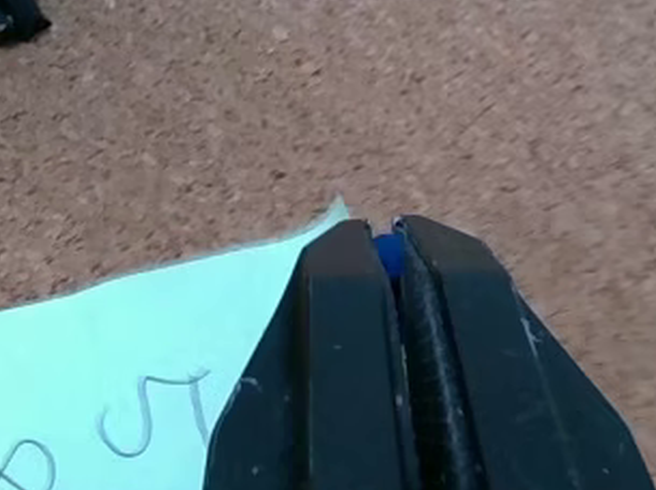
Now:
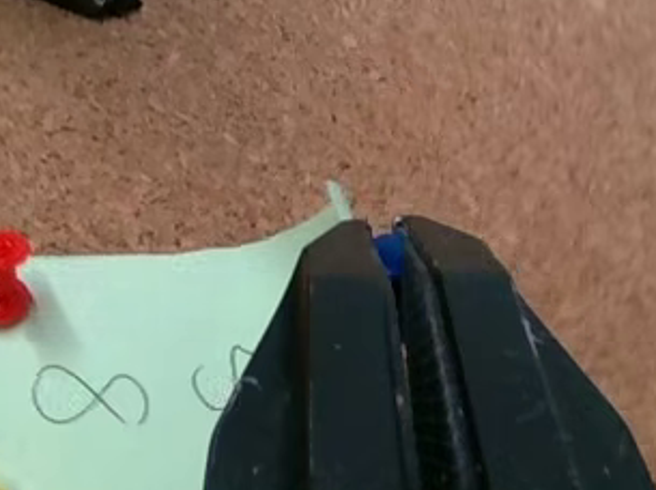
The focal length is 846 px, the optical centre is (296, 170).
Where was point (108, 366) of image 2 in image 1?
[11, 434]
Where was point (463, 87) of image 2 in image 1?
[407, 67]
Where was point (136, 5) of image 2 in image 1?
[44, 25]
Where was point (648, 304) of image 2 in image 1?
[628, 289]
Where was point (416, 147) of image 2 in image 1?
[357, 143]
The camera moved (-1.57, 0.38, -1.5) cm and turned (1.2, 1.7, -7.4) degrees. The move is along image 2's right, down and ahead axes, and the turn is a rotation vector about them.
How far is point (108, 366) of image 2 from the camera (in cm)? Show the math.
Same point in image 1: (11, 434)
Lens distortion: small
Without the rotation = (11, 434) rotated by (-1.2, -1.7, 7.4) degrees = (-53, 415)
Shift in x = -53 − 108 = -161 px
Pixels from centre = -53 − 296 = -349 px
Depth = (focal length × move right − pixels from centre × move ahead) ÷ shift = (846 × (-1.57) − (-349) × (-1.5)) ÷ (-161) = (-1328.22 − 523.5) ÷ (-161) = -1851.72 ÷ (-161) = 11.5 cm
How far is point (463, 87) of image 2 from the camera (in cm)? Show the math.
Same point in image 1: (407, 67)
Lens distortion: small
Without the rotation = (407, 67) rotated by (-1.2, -1.7, 7.4) degrees = (393, 99)
Shift in x = 393 − 463 = -70 px
Pixels from centre = 393 − 296 = 97 px
Depth = (focal length × move right − pixels from centre × move ahead) ÷ shift = (846 × (-1.57) − 97 × (-1.5)) ÷ (-70) = (-1328.22 − (-145.5)) ÷ (-70) = -1182.72 ÷ (-70) = 16.9 cm
